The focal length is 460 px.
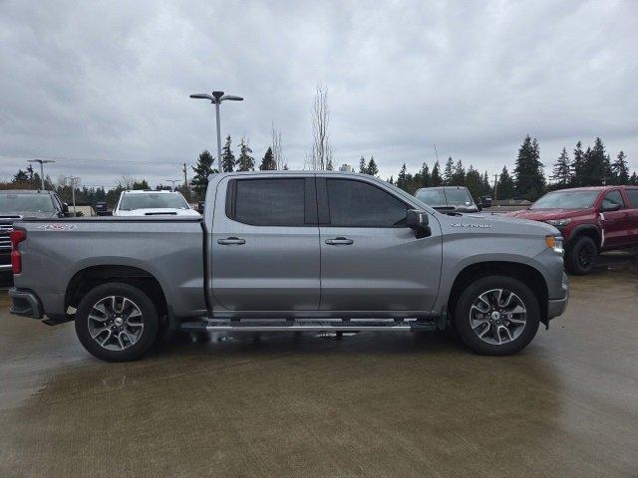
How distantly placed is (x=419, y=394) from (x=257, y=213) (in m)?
2.32

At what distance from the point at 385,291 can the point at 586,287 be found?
5.78 m

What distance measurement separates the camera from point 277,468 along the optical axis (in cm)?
287

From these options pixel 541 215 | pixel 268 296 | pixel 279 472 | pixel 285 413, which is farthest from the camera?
pixel 541 215

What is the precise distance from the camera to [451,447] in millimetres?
3084

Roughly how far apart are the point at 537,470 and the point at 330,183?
3092 mm

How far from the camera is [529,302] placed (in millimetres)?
4719

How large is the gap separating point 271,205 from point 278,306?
1.03m

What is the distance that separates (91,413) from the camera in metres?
3.61

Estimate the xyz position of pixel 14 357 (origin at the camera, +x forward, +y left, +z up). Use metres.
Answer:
(5.00, 3.28, -1.27)

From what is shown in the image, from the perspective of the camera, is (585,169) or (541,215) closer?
(541,215)

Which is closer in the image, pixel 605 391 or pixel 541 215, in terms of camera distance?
pixel 605 391

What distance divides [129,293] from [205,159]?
6128cm

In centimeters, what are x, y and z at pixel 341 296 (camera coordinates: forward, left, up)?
(468, -23, -58)

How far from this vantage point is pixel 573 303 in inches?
284

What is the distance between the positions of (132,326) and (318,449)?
8.39ft

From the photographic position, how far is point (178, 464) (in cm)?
291

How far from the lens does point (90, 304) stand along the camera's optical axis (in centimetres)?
466

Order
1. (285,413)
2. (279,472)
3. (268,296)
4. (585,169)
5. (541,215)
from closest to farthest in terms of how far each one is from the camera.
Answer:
(279,472) → (285,413) → (268,296) → (541,215) → (585,169)

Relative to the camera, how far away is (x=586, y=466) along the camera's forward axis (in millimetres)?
2840

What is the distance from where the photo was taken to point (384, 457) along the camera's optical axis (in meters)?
2.97

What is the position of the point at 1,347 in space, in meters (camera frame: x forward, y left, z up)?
(5.35, 3.66, -1.25)
